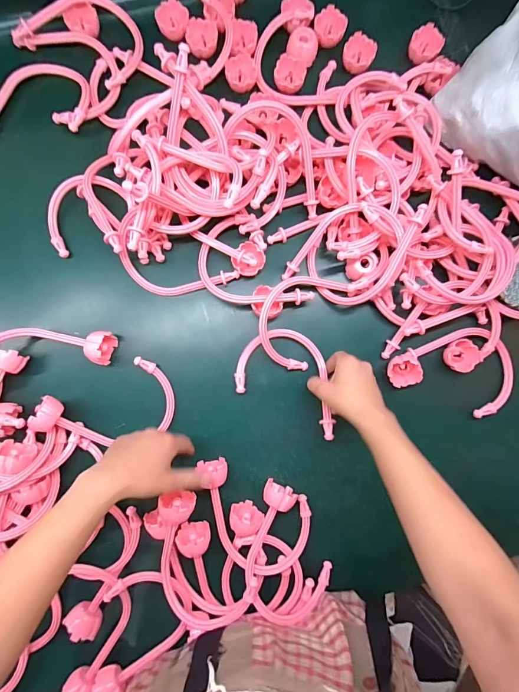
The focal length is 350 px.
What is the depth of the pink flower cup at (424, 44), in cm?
57.7
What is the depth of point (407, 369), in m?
0.53
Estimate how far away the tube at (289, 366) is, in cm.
53.1
